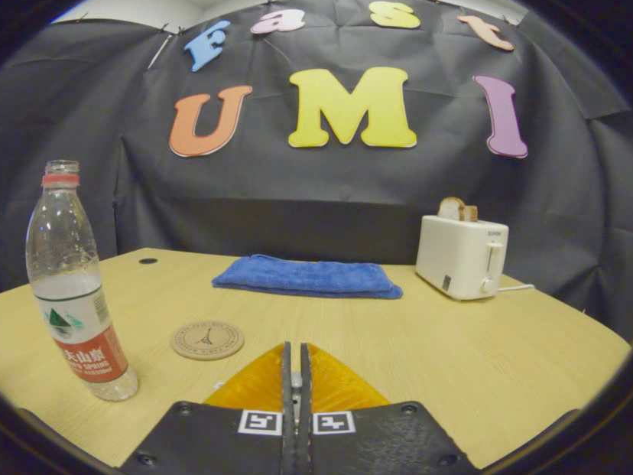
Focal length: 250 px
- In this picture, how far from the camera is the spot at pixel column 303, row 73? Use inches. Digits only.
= 25.0
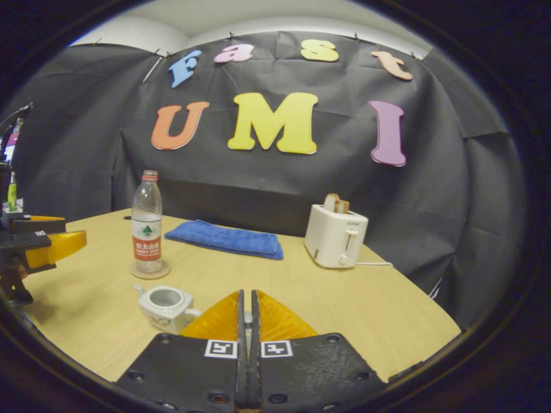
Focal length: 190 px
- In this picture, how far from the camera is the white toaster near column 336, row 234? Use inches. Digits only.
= 18.2
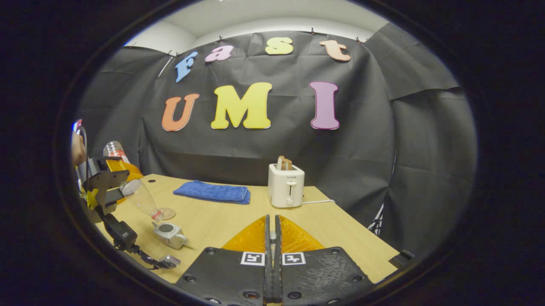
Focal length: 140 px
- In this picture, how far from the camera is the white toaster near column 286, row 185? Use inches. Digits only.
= 19.6
